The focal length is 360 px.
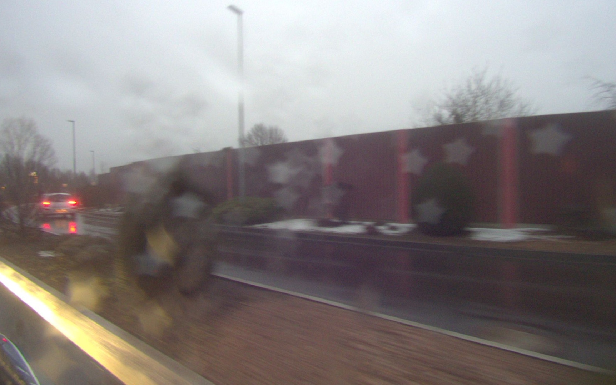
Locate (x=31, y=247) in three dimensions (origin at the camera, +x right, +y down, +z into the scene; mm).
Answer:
(-6616, 1268, 8550)

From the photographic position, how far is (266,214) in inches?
514

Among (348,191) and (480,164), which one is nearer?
(480,164)

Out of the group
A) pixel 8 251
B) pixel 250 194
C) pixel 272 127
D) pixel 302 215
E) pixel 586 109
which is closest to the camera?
pixel 8 251

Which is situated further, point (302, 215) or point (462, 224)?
point (302, 215)

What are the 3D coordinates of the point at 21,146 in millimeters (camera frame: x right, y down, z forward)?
(-7841, -1220, 9721)

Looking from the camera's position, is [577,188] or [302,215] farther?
[302,215]

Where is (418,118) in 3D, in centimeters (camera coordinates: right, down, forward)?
(341, -223, 1096)

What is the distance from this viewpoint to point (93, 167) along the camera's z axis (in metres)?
60.6

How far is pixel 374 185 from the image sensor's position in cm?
1204

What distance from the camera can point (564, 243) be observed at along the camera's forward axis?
7.08 metres

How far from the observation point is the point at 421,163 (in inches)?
434

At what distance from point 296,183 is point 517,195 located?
774cm

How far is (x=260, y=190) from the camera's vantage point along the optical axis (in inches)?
616

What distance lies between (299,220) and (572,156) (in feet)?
26.8

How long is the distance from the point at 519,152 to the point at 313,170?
22.6 ft

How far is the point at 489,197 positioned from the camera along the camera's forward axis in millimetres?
9881

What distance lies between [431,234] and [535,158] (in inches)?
134

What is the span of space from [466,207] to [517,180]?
2087 mm

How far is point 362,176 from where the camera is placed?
1236cm

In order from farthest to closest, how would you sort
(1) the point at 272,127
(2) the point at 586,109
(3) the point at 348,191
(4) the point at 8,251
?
(1) the point at 272,127 → (3) the point at 348,191 → (2) the point at 586,109 → (4) the point at 8,251

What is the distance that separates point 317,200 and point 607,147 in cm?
859

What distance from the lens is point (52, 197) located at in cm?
1015
